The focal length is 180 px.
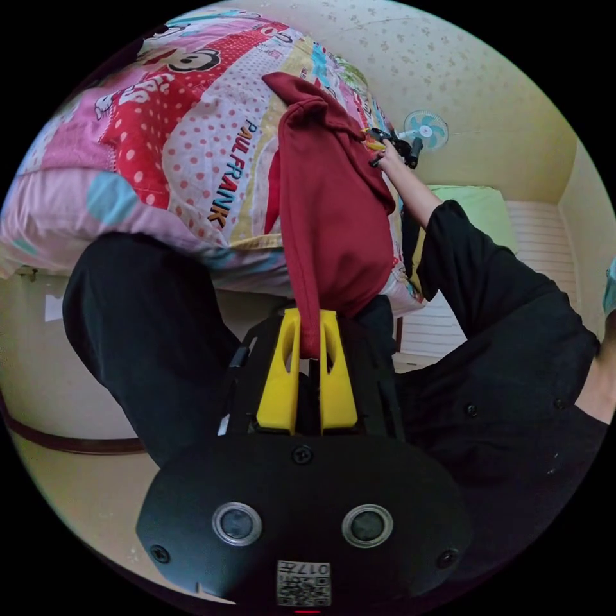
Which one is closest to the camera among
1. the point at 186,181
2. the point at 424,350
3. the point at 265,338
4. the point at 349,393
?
the point at 349,393

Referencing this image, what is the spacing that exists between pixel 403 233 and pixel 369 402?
3.032ft

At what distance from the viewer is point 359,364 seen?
83mm

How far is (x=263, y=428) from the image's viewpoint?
0.195 ft

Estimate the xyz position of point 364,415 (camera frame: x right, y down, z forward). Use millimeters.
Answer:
(21, 40, 62)

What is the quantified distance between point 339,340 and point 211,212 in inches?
7.82

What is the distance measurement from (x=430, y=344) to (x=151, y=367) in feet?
9.511

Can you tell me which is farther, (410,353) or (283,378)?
(410,353)

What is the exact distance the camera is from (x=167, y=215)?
0.140m

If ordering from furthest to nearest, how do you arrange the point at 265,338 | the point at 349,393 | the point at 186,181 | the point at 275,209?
the point at 275,209
the point at 186,181
the point at 265,338
the point at 349,393

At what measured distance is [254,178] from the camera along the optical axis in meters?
0.191

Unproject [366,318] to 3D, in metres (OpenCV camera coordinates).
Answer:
(0.174, 0.017, 0.543)

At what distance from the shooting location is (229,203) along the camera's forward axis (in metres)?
0.181

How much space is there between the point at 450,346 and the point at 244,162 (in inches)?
112.77

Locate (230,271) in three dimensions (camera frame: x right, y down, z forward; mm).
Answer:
(-130, -68, 277)

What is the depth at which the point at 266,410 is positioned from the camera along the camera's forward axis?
2.48 inches

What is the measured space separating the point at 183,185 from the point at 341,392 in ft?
0.763

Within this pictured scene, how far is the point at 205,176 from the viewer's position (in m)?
0.148

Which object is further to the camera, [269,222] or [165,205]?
[269,222]

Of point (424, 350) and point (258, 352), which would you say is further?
point (424, 350)

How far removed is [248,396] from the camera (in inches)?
2.66

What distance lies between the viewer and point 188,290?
18.9 cm

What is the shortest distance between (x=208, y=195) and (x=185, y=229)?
4.7cm
